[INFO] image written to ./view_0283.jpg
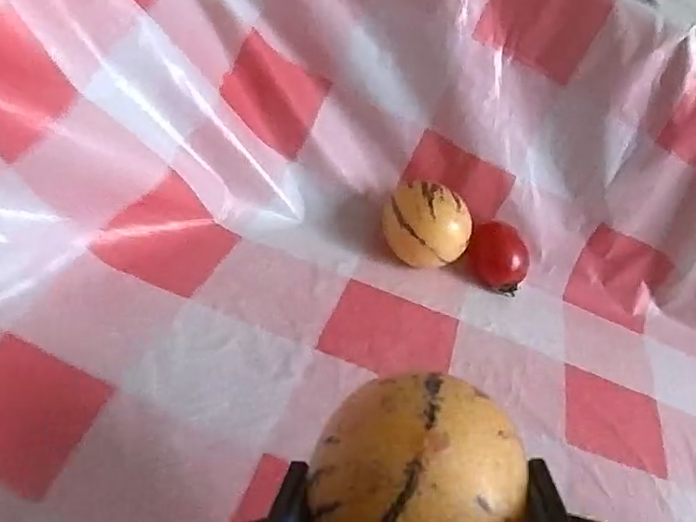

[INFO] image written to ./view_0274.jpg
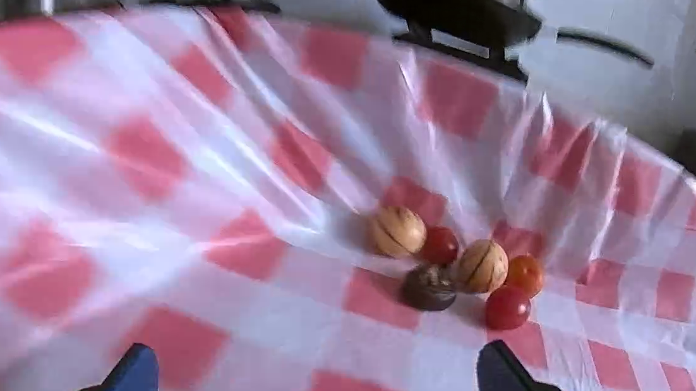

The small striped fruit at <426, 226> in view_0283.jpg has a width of 4.6 cm.
